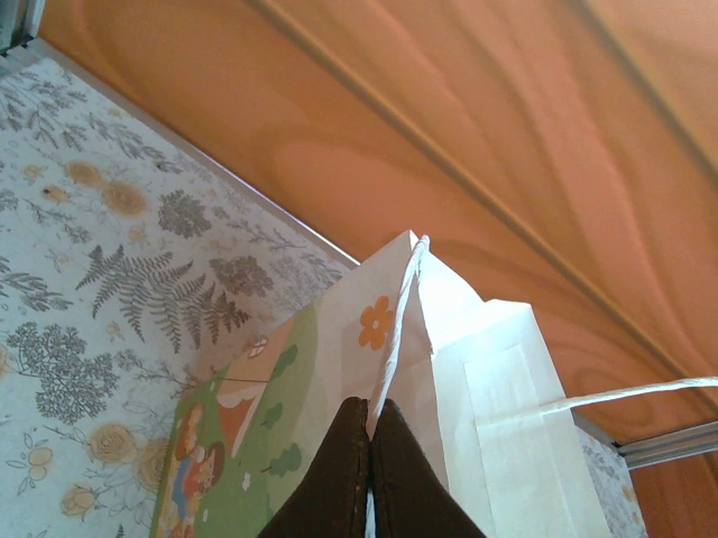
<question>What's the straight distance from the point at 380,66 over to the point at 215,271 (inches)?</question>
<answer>11.0</answer>
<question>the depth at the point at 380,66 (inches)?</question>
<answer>18.3</answer>
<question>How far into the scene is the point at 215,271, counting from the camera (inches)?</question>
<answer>17.9</answer>
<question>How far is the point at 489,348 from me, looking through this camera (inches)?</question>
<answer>10.0</answer>
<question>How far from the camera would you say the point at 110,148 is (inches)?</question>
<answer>17.6</answer>
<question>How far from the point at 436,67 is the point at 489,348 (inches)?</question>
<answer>13.0</answer>
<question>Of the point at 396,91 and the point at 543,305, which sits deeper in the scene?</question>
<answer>point at 543,305</answer>
